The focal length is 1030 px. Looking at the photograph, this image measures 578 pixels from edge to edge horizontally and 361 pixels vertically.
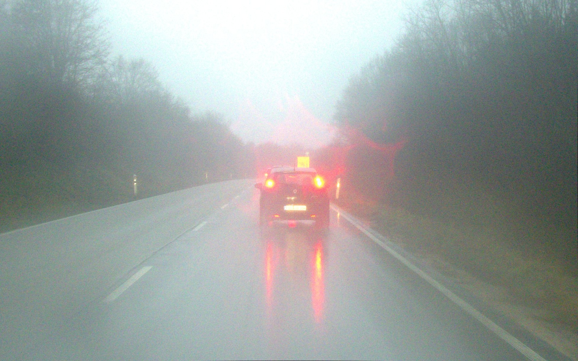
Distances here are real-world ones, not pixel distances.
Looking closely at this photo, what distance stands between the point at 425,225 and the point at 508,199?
895 centimetres

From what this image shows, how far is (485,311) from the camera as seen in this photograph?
10558 mm

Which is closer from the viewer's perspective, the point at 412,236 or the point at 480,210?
the point at 412,236

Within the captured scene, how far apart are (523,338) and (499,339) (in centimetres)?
25

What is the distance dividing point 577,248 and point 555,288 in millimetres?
13951

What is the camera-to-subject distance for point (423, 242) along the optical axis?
2010cm

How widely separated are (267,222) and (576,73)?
30.3ft

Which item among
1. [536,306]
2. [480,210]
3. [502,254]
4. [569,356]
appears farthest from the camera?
[480,210]

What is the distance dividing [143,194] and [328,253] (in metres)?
24.4

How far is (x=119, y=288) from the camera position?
40.9 ft

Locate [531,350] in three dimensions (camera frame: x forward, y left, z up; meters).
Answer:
(8.67, -2.05, -1.45)

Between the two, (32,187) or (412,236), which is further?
(32,187)

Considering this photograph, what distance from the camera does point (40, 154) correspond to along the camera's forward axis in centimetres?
4432

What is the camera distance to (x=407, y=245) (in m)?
20.0

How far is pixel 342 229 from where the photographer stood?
23.4 metres

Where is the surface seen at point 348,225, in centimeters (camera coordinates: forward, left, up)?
(2346, -140, -110)

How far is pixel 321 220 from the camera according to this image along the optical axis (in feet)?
77.0

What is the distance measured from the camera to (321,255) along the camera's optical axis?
23667 millimetres

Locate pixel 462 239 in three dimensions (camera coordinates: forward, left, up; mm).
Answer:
(20401, -3472, -1221)

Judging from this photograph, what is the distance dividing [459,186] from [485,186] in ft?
7.03

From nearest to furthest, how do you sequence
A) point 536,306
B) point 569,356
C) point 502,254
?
point 569,356 → point 536,306 → point 502,254

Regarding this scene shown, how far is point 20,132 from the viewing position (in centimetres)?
4080
